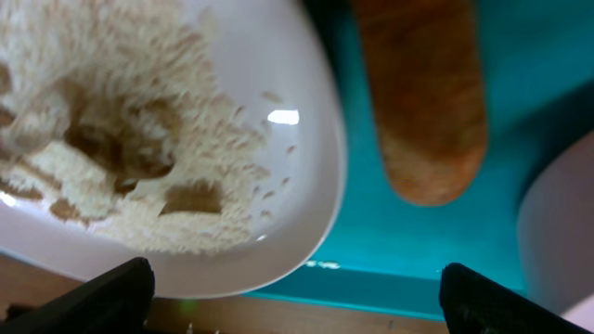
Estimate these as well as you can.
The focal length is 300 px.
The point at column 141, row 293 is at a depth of 3.5 inches.
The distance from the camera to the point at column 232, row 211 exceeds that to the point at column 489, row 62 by 2.0 inches.
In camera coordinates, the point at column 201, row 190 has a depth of 4.8 inches.
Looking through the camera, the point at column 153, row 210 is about 5.4 inches away.
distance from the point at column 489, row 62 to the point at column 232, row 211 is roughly 4.2 inches
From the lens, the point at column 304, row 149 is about 4.2 inches away.
